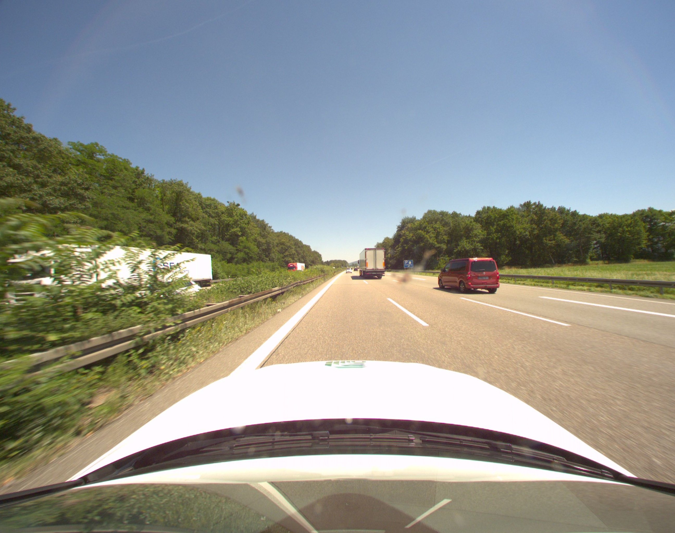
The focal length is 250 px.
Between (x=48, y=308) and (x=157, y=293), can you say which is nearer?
(x=48, y=308)

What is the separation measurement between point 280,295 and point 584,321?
10.6 metres

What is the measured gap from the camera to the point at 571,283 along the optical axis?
18280mm

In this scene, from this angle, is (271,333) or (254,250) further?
(254,250)

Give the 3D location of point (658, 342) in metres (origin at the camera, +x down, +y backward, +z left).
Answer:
(1.44, -4.77, -5.97)

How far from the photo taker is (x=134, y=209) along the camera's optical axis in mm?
42520

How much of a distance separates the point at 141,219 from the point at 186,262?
133 feet

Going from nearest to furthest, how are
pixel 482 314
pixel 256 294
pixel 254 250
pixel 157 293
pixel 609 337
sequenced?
pixel 157 293 < pixel 609 337 < pixel 482 314 < pixel 256 294 < pixel 254 250

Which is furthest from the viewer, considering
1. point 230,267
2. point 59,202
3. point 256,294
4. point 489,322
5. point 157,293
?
point 230,267

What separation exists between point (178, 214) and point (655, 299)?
68934mm

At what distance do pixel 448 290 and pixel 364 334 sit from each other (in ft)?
39.1

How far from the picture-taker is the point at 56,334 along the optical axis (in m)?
2.75

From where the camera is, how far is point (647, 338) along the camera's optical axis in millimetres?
5089

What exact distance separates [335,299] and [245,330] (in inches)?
254

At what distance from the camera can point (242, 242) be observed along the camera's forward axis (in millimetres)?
68751

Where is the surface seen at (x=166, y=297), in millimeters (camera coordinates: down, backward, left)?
(571, -4557, 3166)

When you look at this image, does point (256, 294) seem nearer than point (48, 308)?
No

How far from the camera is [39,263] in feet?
8.40

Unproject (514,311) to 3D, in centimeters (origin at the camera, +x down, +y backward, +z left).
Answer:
(151, -834, -571)

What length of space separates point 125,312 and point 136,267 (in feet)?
2.43

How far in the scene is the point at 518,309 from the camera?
8.70 meters

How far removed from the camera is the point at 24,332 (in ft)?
8.27

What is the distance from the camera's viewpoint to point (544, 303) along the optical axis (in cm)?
998
